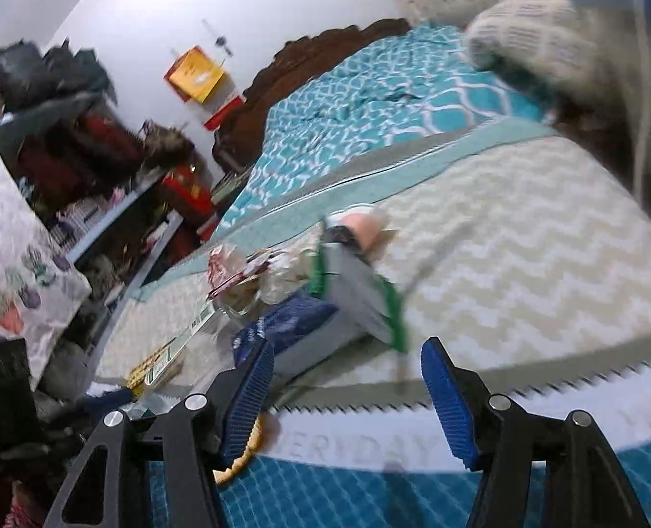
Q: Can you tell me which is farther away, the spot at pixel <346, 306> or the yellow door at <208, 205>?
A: I can't spot any yellow door.
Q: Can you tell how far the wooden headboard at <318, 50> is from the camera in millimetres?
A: 1759 mm
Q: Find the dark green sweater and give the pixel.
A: I can't see the dark green sweater here.
